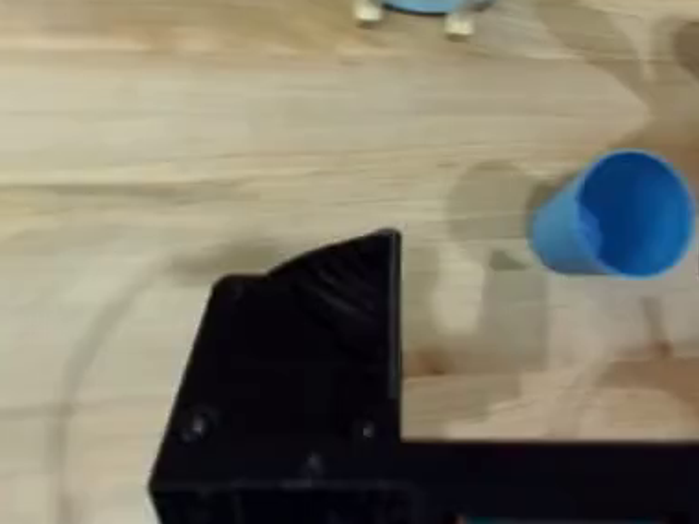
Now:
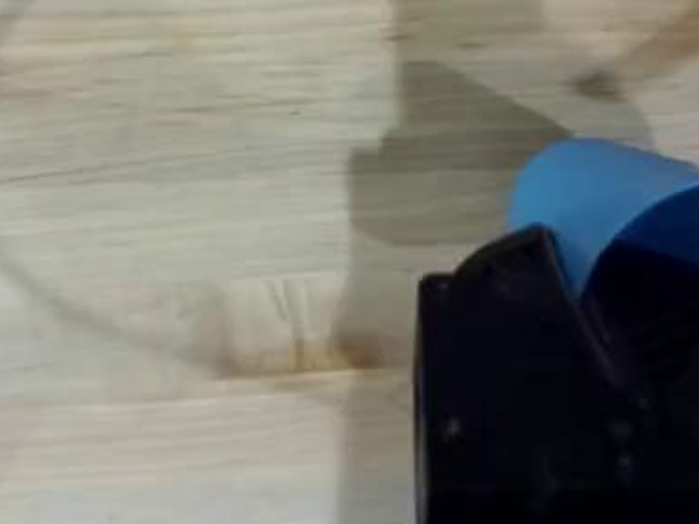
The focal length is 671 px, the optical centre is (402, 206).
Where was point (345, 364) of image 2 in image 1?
[421, 373]
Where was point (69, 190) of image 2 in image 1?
[263, 251]
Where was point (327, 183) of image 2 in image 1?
[413, 247]
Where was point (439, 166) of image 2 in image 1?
[479, 237]
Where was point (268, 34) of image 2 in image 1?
[379, 162]
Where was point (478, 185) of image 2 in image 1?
[503, 248]
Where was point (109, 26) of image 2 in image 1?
[295, 159]
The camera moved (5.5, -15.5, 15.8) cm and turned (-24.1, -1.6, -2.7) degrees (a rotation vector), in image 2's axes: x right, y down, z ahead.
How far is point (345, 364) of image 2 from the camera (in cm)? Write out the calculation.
Match in image 1: (421, 373)
Lens distortion: small
With the camera's turn undone = (421, 373) rotated by (24.1, 1.6, 2.7) degrees = (439, 87)
Disparity in y = 87 - 364 = -277 px
Pixels from centre = 87 - 206 = -119 px
Depth = (focal length * move down - pixels from centre * move ahead) / disparity = (671 * (-15.5) - (-119) * 15.8) / (-277) = (-10400.5 - (-1880.2)) / (-277) = -8520.3 / (-277) = 30.8 cm
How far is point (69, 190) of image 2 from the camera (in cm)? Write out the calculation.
Match in image 1: (263, 251)
Lens distortion: small
With the camera's turn undone = (263, 251) rotated by (24.1, 1.6, 2.7) degrees = (279, -48)
Disparity in y = -48 - 190 = -238 px
Pixels from centre = -48 - 206 = -254 px
Depth = (focal length * move down - pixels from centre * move ahead) / disparity = (671 * (-15.5) - (-254) * 15.8) / (-238) = (-10400.5 - (-4013.2)) / (-238) = -6387.3 / (-238) = 26.8 cm
